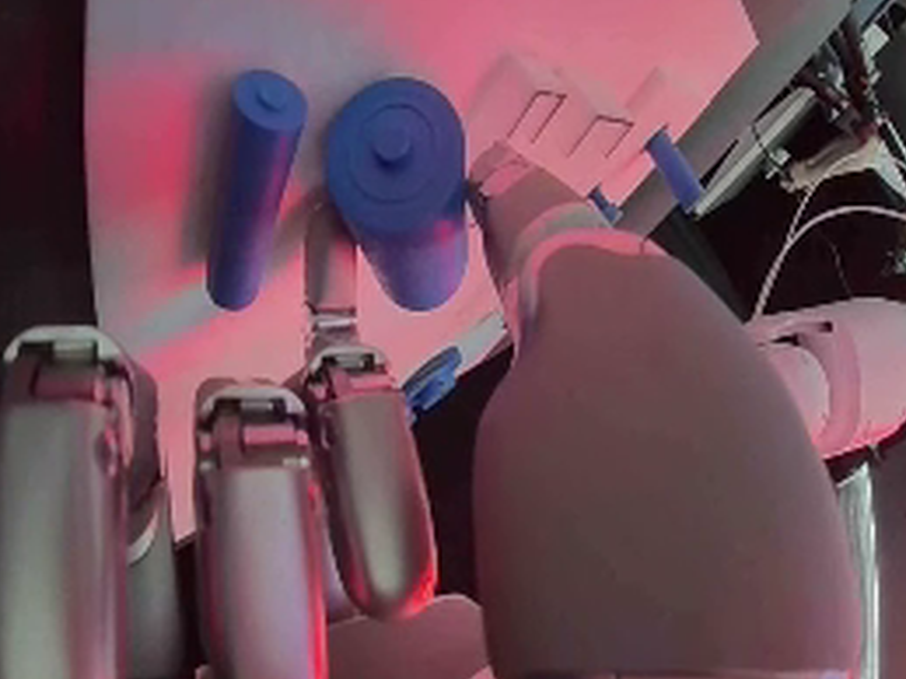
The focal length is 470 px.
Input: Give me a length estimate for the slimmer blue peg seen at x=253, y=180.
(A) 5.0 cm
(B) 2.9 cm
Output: (A) 5.0 cm
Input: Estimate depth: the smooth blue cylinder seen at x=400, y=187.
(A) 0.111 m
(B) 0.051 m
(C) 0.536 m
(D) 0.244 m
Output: (A) 0.111 m
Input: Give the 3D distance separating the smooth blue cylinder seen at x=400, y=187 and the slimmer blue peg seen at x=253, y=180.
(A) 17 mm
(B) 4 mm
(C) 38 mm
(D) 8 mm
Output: (C) 38 mm
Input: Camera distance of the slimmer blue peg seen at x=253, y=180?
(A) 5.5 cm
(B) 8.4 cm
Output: (B) 8.4 cm
